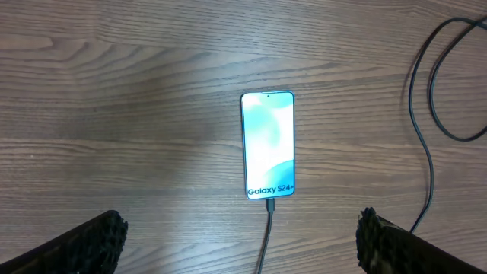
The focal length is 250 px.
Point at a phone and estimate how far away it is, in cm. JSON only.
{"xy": [268, 106], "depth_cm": 34.5}
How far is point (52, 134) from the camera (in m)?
0.312
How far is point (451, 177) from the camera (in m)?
0.441
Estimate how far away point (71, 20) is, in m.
0.291
